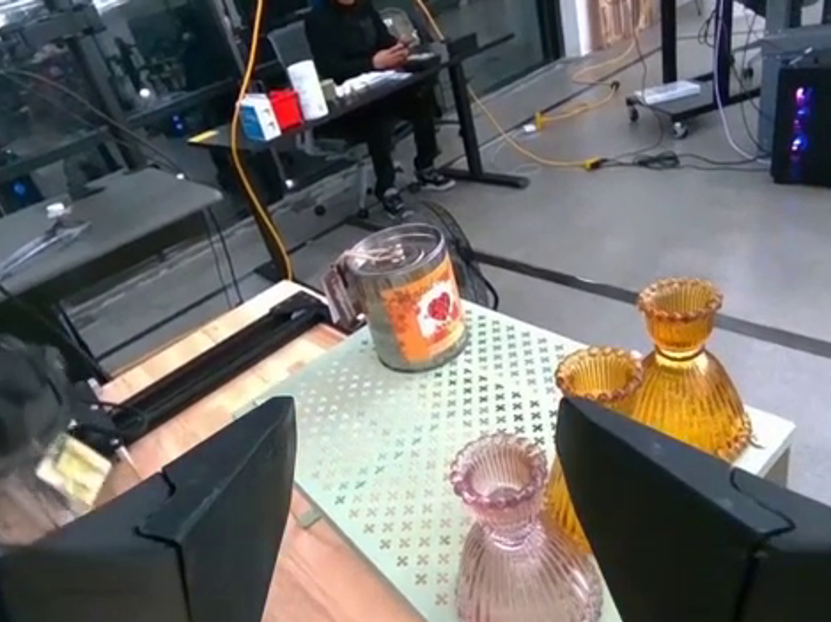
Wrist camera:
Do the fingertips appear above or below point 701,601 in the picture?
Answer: Above.
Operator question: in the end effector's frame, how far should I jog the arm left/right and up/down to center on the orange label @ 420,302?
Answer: Right 16mm and down 78mm.
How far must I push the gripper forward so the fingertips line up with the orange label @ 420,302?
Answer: Approx. 295mm.
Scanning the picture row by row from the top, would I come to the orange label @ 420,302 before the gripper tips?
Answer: Yes.
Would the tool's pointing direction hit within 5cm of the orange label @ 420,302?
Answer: No.
